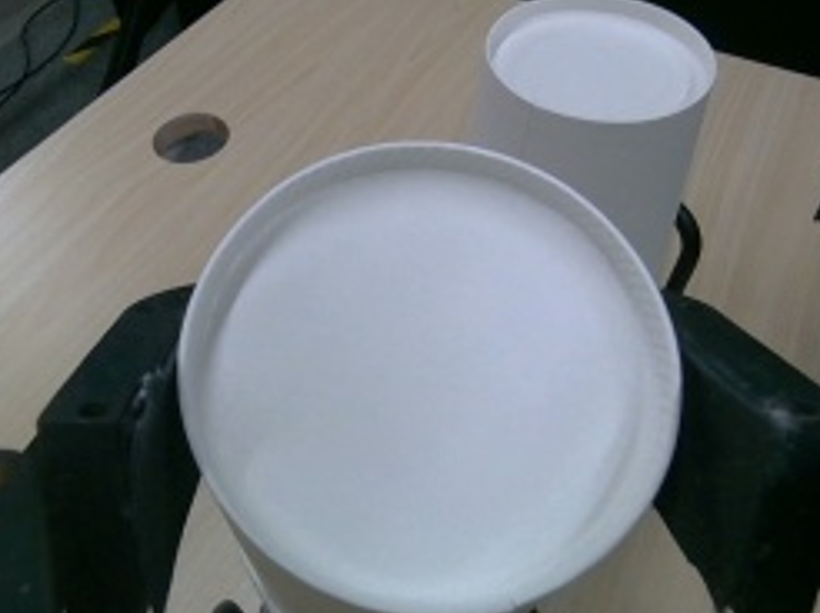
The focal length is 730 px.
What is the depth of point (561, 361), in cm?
8.0
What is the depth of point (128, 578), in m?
0.073
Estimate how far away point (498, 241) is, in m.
0.085
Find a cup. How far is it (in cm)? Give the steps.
Location: (601, 64)
Edge pixels: (480, 94), (693, 150)
Size in the image = √((693 - 480)² + (150 - 94)²) = 220 px
Physical size ≈ 5.1 cm
Distance = focal length · physical size / size in the image = 730 · 5.1 / 220 = 16.9 cm
